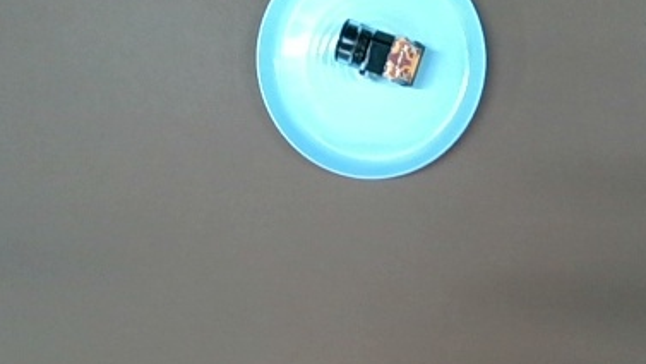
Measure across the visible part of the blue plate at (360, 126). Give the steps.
Physical size ≈ 18.4 cm
Edges: (257, 59), (485, 59)
Size in the image = 485 - 257 = 228 px
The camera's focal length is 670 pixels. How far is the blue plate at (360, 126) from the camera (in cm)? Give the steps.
Distance from the camera = focal length · physical size / size in the image = 670 · 18.4 / 228 = 54.1 cm
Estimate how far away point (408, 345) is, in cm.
60.5
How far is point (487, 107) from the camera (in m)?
0.552
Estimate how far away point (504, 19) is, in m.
0.535
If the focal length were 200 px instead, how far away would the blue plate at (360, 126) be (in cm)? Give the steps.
Distance from the camera = focal length · physical size / size in the image = 200 · 18.4 / 228 = 16.1 cm
